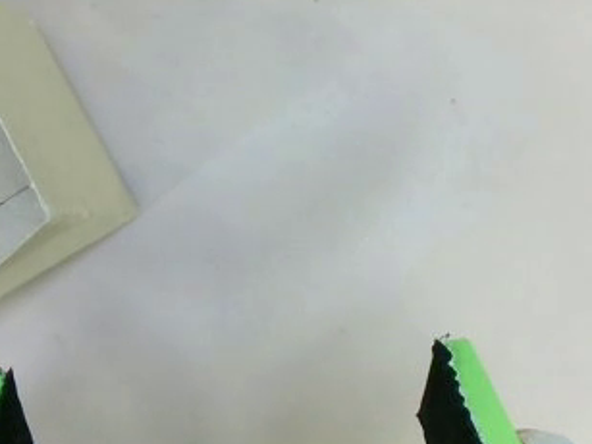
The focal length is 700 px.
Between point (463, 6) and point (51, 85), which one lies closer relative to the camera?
point (51, 85)

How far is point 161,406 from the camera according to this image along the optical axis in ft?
0.766

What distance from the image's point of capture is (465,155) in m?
0.238

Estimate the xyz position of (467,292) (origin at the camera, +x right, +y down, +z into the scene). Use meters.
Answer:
(0.060, 0.024, 0.237)

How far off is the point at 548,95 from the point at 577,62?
18 millimetres

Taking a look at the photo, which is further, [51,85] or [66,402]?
[66,402]

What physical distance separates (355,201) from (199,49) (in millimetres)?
75

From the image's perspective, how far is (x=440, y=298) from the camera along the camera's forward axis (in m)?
0.236

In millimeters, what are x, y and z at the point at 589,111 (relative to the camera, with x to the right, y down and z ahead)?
(108, -39, 239)

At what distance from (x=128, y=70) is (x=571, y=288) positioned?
0.175m

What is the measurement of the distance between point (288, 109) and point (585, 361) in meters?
0.140

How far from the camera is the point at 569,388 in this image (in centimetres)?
23.6

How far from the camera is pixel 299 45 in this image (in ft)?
0.780

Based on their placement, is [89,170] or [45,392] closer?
[89,170]

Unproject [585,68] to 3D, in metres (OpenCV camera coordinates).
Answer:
(0.108, -0.054, 0.239)

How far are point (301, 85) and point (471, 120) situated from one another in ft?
0.198

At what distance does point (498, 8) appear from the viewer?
23.9cm

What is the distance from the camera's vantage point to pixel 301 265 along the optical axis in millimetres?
236

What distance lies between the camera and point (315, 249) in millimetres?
236

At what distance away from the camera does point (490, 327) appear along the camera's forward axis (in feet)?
0.776
